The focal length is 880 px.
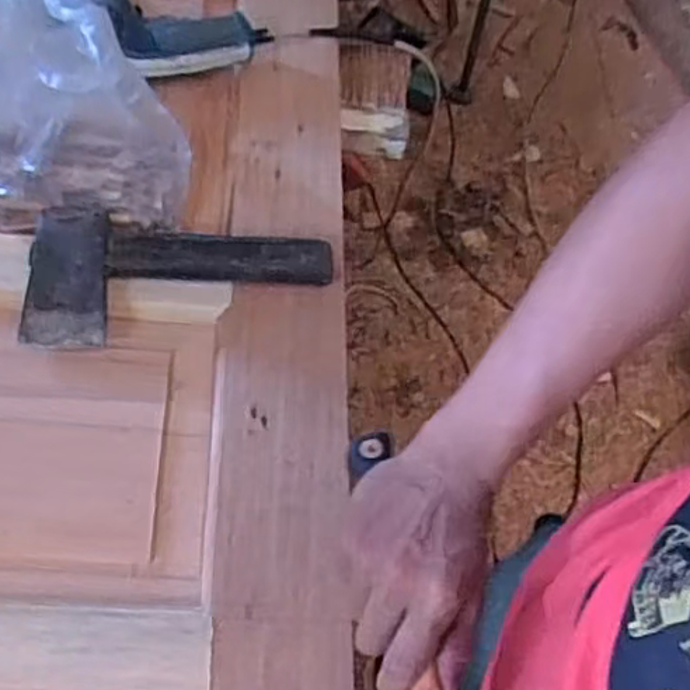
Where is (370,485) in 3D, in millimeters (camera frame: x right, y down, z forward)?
(15, 82, 511)

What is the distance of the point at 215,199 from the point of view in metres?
0.79

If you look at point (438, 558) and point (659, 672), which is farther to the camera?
point (438, 558)

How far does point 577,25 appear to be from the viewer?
268.4 cm

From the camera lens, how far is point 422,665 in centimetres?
45.8

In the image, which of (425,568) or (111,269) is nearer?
(425,568)

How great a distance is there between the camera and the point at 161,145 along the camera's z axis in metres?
0.75

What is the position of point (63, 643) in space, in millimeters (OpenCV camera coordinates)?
(-184, 195, 560)

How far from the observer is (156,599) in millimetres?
598

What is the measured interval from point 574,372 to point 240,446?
273 mm

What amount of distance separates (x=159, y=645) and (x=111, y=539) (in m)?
0.09

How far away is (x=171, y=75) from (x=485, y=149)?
1.52m

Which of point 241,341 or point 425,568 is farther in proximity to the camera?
point 241,341

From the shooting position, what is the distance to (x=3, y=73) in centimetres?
68.6

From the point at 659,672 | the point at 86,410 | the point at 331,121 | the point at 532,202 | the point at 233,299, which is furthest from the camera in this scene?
the point at 532,202

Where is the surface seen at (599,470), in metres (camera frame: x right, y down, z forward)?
(0.503, 0.250, 1.773)

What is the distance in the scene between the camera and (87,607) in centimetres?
57.9

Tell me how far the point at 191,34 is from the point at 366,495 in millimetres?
526

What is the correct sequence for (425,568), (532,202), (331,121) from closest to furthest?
(425,568) < (331,121) < (532,202)

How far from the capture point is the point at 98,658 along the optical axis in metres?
0.56

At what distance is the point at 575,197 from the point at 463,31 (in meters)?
0.61

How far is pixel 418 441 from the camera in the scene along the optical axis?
0.51 m

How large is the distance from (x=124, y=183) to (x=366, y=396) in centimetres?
102.7
